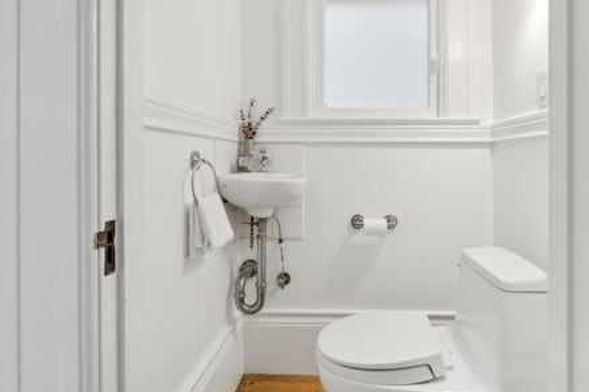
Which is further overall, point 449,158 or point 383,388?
point 449,158

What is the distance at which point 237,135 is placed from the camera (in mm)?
1911

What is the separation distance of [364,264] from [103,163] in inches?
56.6

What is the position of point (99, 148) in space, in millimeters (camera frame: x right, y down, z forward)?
(-290, -72, 640)

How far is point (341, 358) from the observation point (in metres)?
1.19

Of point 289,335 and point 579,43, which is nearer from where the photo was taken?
point 579,43

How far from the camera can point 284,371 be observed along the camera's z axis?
1.95m

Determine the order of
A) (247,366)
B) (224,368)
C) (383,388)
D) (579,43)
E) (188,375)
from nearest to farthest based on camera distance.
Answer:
(579,43) → (383,388) → (188,375) → (224,368) → (247,366)

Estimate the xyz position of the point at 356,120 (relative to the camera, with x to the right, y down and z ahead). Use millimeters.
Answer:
(302, -361, 1864)

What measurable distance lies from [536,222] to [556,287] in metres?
0.99

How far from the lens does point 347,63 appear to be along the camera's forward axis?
198 cm

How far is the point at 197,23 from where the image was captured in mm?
1422

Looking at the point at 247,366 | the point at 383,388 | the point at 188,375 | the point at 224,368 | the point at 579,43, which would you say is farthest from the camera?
the point at 247,366

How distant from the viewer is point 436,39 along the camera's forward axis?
187 centimetres

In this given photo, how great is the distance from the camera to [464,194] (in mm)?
1796

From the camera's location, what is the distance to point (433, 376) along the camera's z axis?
114cm

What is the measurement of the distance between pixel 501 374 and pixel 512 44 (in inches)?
48.8

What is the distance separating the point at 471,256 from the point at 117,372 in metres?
1.07

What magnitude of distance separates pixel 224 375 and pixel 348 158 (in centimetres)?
108

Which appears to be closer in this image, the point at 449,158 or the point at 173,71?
the point at 173,71

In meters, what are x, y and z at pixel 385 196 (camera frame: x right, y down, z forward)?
(0.44, 0.00, 1.86)

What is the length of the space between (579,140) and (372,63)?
168 centimetres

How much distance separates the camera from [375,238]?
1873mm
